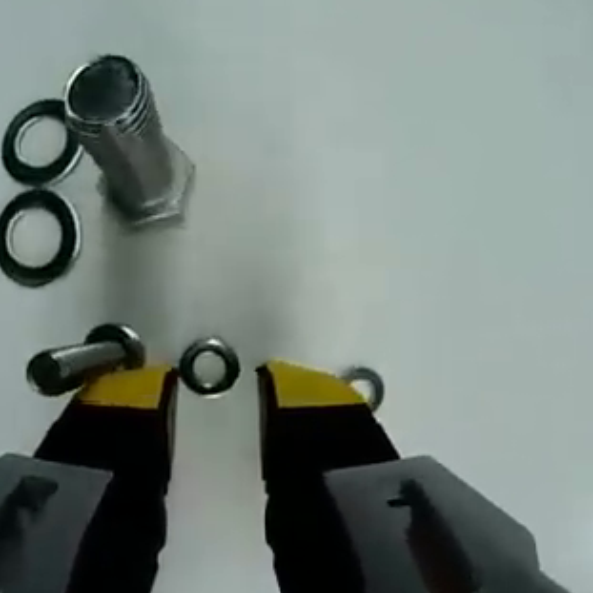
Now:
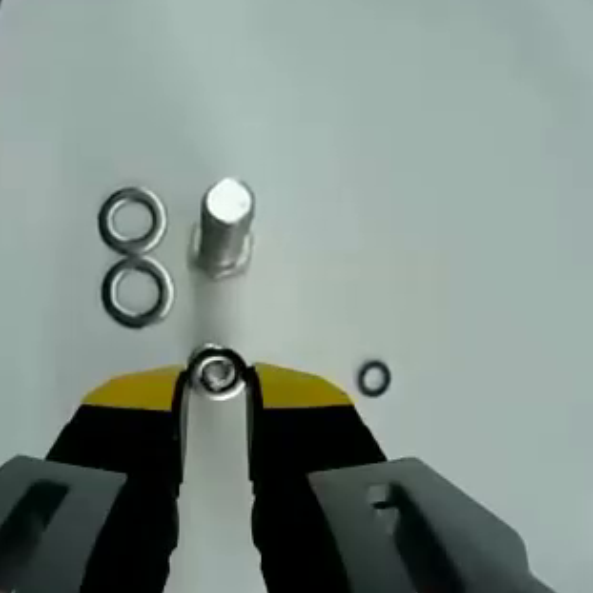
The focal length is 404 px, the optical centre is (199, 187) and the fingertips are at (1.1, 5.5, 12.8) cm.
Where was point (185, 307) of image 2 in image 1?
[95, 262]
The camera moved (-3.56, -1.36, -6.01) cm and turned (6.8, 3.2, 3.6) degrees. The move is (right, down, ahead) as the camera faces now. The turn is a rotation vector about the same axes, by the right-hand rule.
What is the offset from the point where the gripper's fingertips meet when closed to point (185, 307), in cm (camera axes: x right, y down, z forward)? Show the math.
In image 1: (95, 262)
Lens distortion: small
With the camera's turn undone = (95, 262) rotated by (-6.8, -3.2, -3.6) degrees = (74, 322)
Disparity in x = 74 - 185 = -111 px
Pixels from centre = 74 - 199 = -125 px
Depth = (focal length · move right - pixels from centre · move ahead) / disparity = (404 · (-3.56) - (-125) · (-6.01)) / (-111) = (-1438.24 - 751.25) / (-111) = -2189.49 / (-111) = 19.7 cm
Right of the camera ≈ -0.7 cm
Down from the camera ≈ 6.1 cm
Offset = (right, down, depth) - fingertips = (-0.7, 6.1, 19.7) - (1.1, 5.5, 12.8) = (-1.8, 0.6, 6.9) cm
Would the fingertips close on that exact spot? no
